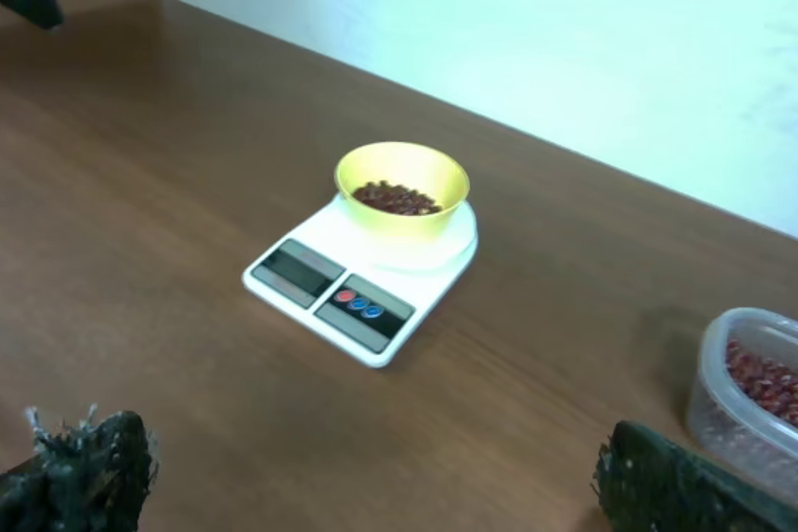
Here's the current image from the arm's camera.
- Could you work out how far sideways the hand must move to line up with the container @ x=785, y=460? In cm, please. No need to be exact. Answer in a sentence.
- The TCP must translate sideways to align with the container @ x=785, y=460, by 26 centimetres right.
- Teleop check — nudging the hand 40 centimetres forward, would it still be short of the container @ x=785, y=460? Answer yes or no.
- No
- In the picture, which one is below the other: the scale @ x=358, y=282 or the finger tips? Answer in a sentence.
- In the picture, the finger tips are below the scale @ x=358, y=282.
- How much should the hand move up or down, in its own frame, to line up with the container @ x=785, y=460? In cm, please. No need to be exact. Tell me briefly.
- It's 18 centimetres down.
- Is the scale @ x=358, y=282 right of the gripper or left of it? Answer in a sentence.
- In the photo, the scale @ x=358, y=282 is found to the left of the gripper.
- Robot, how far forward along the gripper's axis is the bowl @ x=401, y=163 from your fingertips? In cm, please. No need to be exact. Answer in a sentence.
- In the pointing direction, the distance still to close between the jaws and the bowl @ x=401, y=163 is 41 centimetres.
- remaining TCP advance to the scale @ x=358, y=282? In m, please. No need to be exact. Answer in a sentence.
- The axial distance from the jaws to the scale @ x=358, y=282 is 0.31 metres.
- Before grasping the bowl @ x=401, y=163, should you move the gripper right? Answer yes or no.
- Yes
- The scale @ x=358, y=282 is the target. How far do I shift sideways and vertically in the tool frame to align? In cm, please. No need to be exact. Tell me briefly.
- Move the gripper 2 centimetres left and 12 centimetres down.
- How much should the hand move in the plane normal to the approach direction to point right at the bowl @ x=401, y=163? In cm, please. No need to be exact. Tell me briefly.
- Move 2 centimetres right and 4 centimetres down.
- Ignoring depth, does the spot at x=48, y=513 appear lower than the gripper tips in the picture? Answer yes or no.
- Yes.
